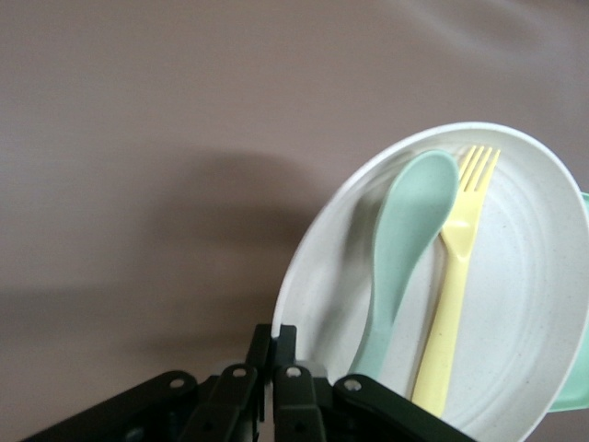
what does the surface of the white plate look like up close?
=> it's mostly smooth with faint speckles and subtle curved lines.
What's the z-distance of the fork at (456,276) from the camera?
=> Approx. 7.8 inches.
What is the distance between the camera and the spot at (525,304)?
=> Approx. 8.4 inches.
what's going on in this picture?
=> a black gripper is at the edge of a white plate that has a light green spoon and a yellow fork on it, above a plain brownish-grey surface.
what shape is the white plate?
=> round
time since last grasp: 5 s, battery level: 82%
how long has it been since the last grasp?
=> 5 seconds
